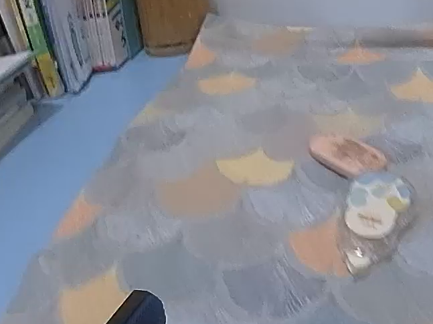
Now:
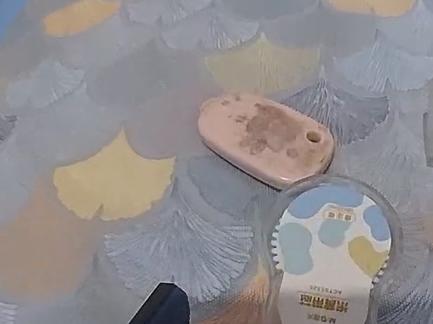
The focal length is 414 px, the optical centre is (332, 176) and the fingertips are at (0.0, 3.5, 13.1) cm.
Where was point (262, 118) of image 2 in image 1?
[346, 145]
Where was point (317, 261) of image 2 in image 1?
[369, 202]
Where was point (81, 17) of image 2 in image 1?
[226, 84]
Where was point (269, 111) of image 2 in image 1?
[350, 142]
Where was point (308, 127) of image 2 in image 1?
[371, 151]
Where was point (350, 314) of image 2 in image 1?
[383, 225]
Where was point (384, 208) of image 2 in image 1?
[409, 187]
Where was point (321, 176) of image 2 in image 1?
[376, 171]
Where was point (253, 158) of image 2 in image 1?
[340, 161]
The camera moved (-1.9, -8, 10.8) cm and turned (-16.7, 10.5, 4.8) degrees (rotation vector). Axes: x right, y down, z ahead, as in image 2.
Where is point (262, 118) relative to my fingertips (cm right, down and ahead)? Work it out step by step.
Same point in image 1: (346, 145)
Lens distortion: small
Without the rotation = (346, 145) rotated by (16.7, -10.5, -4.8) degrees = (259, 18)
Disparity in y = 18 - 118 = -100 px
Pixels from centre = 18 - 176 = -158 px
Depth = (focal length * move down - pixels from centre * move ahead) / disparity = (414 * (-8) - (-158) * 10.8) / (-100) = (-3312 - (-1706.4)) / (-100) = -1605.6 / (-100) = 16.1 cm
Right of the camera = (x - centre x) * depth / focal length = (262 - 332) * 16.1 / 414 = -2.7 cm
Down from the camera = (y - centre y) * depth / focal length = (118 - 176) * 16.1 / 414 = -2.3 cm
Offset = (right, down, depth) - fingertips = (-2.7, -2.3, 16.1) - (0.0, 3.5, 13.1) = (-2.7, -5.8, 3.0) cm
Between the fingers? no
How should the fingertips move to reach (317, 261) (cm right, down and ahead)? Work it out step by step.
Same point in image 1: (369, 202)
Lens distortion: small
Without the rotation = (369, 202) rotated by (16.7, -10.5, -4.8) degrees = (289, 79)
Disparity in y = 79 - 261 = -182 px
Pixels from centre = 79 - 176 = -97 px
Depth = (focal length * move down - pixels from centre * move ahead) / disparity = (414 * (-8) - (-97) * 10.8) / (-182) = (-3312 - (-1047.6)) / (-182) = -2264.4 / (-182) = 12.4 cm
Right of the camera = (x - centre x) * depth / focal length = (317 - 332) * 12.4 / 414 = -0.4 cm
Down from the camera = (y - centre y) * depth / focal length = (261 - 176) * 12.4 / 414 = 2.5 cm
Offset = (right, down, depth) - fingertips = (-0.4, 2.5, 12.4) - (0.0, 3.5, 13.1) = (-0.4, -1.0, -0.7) cm
Between the fingers? maybe
